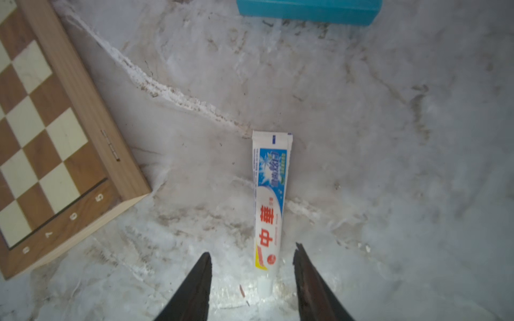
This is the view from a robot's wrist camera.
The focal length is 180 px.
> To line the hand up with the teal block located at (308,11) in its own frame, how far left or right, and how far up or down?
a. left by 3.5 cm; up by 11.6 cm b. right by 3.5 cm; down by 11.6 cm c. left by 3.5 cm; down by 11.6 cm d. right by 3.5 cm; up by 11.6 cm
d
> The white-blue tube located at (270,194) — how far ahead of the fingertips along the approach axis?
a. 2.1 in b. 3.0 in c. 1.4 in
c
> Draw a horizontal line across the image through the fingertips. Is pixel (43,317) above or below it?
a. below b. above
a
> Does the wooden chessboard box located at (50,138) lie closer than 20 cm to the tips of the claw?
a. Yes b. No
a
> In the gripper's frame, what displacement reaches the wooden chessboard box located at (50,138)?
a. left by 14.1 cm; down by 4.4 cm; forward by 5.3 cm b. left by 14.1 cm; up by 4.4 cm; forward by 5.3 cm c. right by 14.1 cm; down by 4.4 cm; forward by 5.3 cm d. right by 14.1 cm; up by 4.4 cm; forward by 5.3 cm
b
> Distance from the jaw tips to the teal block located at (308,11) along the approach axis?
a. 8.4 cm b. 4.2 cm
a
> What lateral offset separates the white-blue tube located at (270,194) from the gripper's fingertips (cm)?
Right by 1.1 cm.
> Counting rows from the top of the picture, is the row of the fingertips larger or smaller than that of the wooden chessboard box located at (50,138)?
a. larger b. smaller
a
